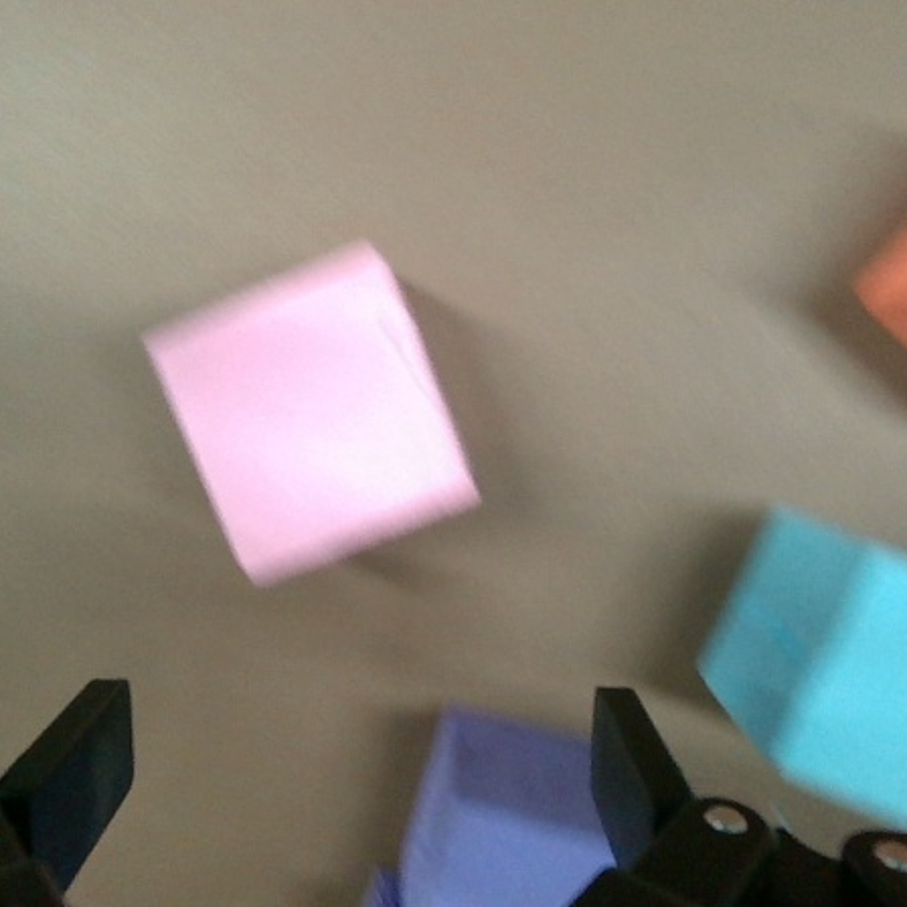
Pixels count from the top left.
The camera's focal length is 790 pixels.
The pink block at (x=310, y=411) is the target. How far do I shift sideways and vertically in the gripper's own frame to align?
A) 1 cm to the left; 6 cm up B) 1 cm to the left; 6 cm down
A
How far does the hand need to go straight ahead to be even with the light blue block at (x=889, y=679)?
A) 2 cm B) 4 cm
A
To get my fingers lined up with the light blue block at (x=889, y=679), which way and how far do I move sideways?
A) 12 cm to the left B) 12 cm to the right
B
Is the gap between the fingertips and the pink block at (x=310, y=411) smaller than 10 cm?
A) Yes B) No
A
